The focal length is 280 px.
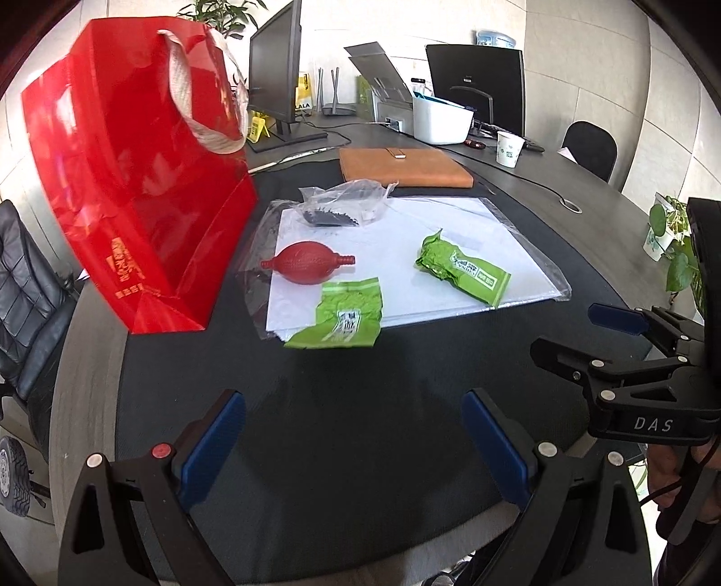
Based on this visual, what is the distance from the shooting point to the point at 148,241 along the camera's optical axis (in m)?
0.153

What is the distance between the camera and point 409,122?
627 mm

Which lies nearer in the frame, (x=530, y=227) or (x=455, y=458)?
(x=455, y=458)

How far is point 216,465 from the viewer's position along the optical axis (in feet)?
0.256

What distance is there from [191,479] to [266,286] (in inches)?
8.66

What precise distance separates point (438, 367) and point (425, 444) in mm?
62

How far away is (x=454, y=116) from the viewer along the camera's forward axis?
0.550m

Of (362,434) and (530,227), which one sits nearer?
(362,434)

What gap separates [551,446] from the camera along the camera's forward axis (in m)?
0.064

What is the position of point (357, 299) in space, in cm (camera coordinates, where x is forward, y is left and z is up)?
(22.0, -0.1, 1.1)

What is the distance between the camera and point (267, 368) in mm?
210

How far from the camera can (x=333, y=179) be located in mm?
435

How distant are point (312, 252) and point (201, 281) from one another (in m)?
0.113

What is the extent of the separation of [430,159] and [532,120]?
75.42 inches

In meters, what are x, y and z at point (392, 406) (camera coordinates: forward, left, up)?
(0.189, -0.026, -0.067)

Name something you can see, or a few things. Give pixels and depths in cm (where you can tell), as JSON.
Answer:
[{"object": "white tub", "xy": [442, 120], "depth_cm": 55.5}, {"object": "clear sleeve", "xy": [406, 253]}, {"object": "red rubber bulb", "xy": [309, 268], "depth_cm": 24.0}, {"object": "potted plant", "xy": [676, 232]}, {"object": "tan leather folder", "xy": [403, 167], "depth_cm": 41.4}, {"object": "black office chair", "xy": [27, 289]}]

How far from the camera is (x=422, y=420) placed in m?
0.181
